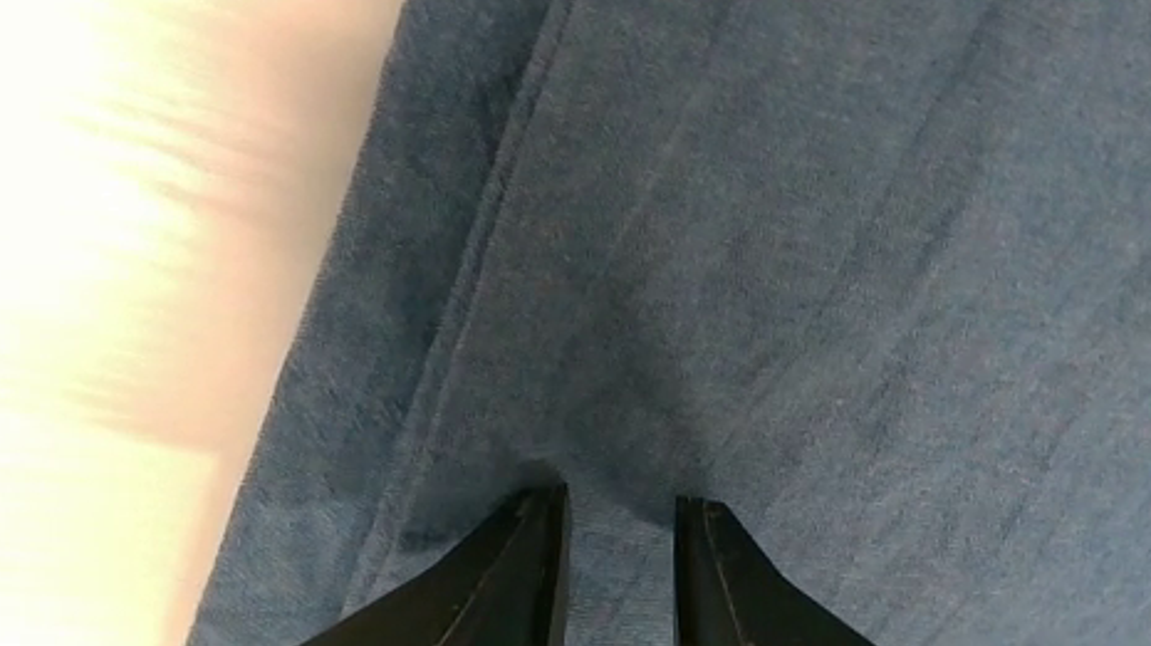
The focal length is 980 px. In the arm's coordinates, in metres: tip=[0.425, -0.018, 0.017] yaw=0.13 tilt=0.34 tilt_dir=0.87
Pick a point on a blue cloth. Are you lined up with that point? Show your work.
Blue cloth: at (936, 186)
Spot straight below the gripper: (614, 516)
Offset right in the picture: about 0.044 m
Offset up in the picture: about 0.051 m
Picture right, in the arm's axes = (cos(yaw), sin(yaw)) = (cos(0.13), sin(0.13)) = (0.992, 0.130)
Picture up, in the arm's axes = (-sin(yaw), cos(yaw)) = (-0.130, 0.992)
Move = offset right * picture right + offset up * picture up = 0.044 * (0.992, 0.130) + 0.051 * (-0.130, 0.992) = (0.037, 0.056) m
Target = tip + move = (0.425, -0.018) + (0.037, 0.056) = (0.462, 0.038) m
Length of the move = sqrt(0.037^2 + 0.056^2) = 0.067 m
Lined up (within 0.02 m)? 0.067 >= 0.02, so no
